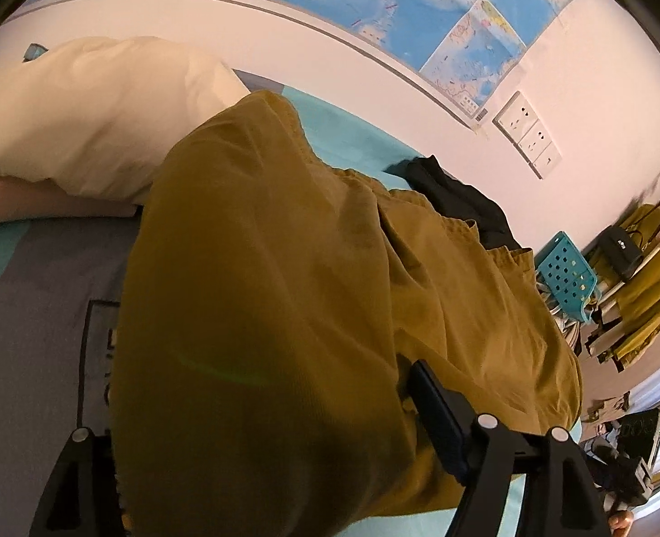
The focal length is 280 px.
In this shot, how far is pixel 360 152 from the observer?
374 millimetres

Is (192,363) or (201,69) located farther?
(201,69)

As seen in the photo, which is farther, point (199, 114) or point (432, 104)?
point (432, 104)

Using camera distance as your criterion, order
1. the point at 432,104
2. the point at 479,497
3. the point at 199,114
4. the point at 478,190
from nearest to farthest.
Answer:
the point at 479,497 < the point at 199,114 < the point at 432,104 < the point at 478,190

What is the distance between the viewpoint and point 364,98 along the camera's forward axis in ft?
1.094

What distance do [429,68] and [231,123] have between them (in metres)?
0.354

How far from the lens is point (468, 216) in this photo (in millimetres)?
369

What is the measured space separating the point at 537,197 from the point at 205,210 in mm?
736

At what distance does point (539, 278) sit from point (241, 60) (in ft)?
3.187

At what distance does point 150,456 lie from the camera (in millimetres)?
38

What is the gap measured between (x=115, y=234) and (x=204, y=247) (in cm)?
10.6

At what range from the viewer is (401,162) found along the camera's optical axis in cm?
40.1

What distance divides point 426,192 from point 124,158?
341 mm

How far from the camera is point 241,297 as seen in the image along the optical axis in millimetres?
63

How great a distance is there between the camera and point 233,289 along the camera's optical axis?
2.46 inches

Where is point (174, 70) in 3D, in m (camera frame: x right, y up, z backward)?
(-0.098, 0.131, -0.125)

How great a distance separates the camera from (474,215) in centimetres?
39.1

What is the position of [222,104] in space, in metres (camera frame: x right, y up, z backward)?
(-0.082, 0.131, -0.179)

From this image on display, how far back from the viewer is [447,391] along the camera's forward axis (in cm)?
8.4

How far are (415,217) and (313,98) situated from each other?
22.9 centimetres

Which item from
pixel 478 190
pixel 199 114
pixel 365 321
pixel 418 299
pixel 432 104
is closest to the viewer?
pixel 365 321

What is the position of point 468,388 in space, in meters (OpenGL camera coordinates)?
(0.063, -0.053, -0.106)

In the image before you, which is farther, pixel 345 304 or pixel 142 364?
pixel 345 304
